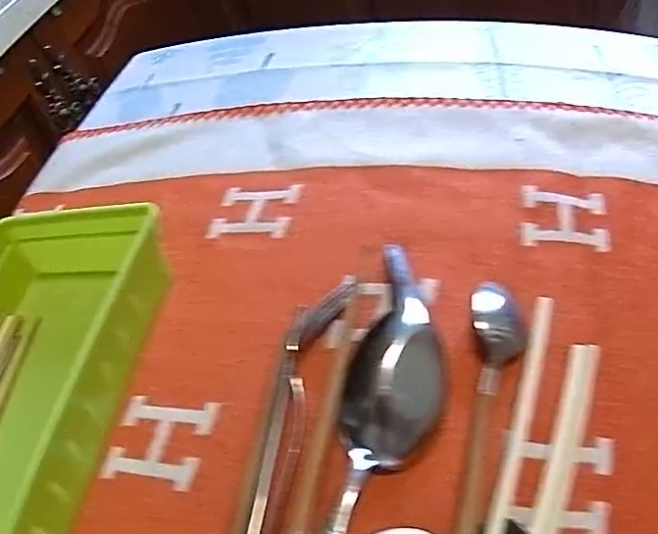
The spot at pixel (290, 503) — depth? 22.8 centimeters
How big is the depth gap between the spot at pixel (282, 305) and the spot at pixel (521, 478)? 8.1 centimeters
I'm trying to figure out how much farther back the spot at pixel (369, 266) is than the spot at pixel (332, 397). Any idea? 6.5 centimeters
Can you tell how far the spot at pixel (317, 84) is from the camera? 44.7 centimeters
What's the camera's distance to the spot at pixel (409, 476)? 22.8 centimeters
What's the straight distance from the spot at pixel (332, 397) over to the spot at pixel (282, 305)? 7.2 centimeters
